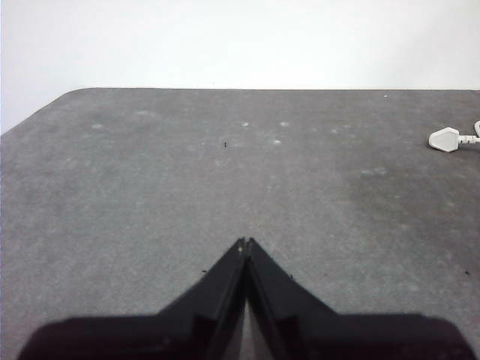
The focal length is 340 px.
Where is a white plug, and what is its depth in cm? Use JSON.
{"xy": [444, 139], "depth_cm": 46.9}
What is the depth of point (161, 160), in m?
0.441
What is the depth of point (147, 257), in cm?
29.1
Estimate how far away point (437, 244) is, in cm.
31.1
